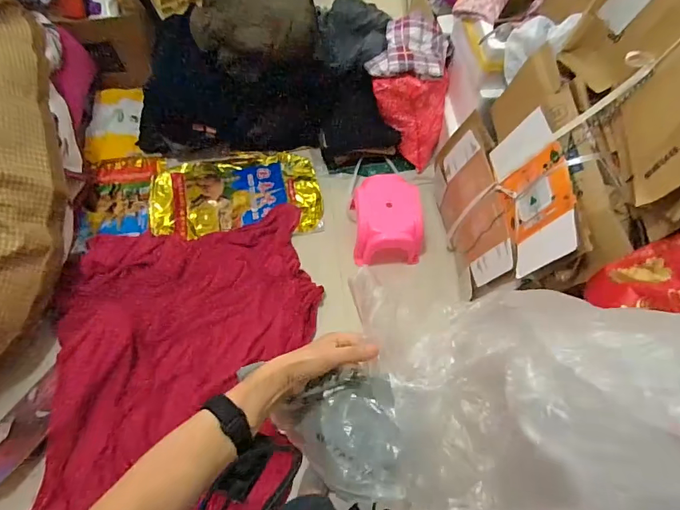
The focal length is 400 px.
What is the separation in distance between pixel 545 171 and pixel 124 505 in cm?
105.2

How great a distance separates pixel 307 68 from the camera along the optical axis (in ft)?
4.811

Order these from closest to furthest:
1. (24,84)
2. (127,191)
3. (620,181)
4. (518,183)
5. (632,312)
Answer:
(632,312), (620,181), (518,183), (24,84), (127,191)

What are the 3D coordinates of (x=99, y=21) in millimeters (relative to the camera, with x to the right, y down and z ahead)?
(-922, -894, 1540)

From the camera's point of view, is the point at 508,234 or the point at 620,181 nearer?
the point at 620,181

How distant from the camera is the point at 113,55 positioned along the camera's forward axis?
5.275 feet

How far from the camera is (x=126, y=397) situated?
127.7cm

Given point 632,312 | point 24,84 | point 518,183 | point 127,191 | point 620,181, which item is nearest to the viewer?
point 632,312

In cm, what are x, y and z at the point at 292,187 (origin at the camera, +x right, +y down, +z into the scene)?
(-18.8, -26.6, 158.9)

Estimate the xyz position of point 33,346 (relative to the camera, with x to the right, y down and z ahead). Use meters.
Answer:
(-0.979, 0.291, 1.285)

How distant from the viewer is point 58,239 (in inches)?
49.59

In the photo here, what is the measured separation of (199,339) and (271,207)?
559 mm

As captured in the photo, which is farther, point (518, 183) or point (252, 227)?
point (252, 227)

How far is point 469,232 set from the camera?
1.295 metres

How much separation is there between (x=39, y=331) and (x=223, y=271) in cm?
59.3

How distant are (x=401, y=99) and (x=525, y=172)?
0.590 m

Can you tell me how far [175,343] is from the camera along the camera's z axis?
1319 millimetres

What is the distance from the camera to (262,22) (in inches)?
53.07

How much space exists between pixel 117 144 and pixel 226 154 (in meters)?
0.441

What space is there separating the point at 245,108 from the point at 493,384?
144.0 centimetres

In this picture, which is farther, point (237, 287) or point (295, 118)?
point (295, 118)

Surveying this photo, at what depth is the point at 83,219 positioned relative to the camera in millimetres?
1486

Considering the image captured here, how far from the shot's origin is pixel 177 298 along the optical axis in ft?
4.521
